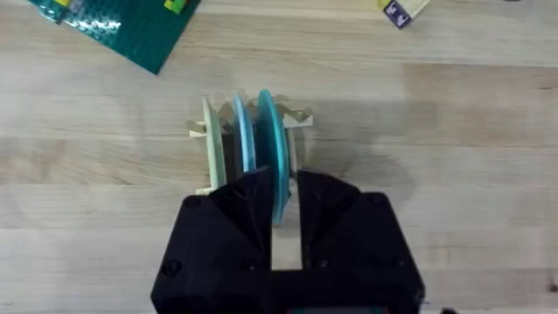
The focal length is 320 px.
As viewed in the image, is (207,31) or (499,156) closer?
(207,31)

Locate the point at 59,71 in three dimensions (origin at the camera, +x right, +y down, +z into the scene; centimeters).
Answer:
(-22.9, -8.3, 32.7)

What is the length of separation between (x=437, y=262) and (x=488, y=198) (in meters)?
0.09

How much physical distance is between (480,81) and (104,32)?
409 millimetres

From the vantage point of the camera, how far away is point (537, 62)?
362 mm

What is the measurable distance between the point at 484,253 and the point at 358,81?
0.784 feet

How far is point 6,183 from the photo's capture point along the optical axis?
1.062 feet

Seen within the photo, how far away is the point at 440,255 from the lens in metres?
0.35

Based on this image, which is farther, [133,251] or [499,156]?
[499,156]

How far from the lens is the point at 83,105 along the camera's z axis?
0.33m

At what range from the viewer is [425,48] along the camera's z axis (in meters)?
0.35

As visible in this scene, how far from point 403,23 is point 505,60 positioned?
13.0 cm

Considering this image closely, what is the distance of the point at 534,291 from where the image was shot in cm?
36.1

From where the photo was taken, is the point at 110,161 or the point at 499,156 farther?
the point at 499,156

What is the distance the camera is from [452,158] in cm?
35.5

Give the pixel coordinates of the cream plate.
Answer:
(211,144)

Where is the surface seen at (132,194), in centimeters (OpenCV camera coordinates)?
(-15.6, 4.3, 33.2)

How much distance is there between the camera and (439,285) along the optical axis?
1.159 ft
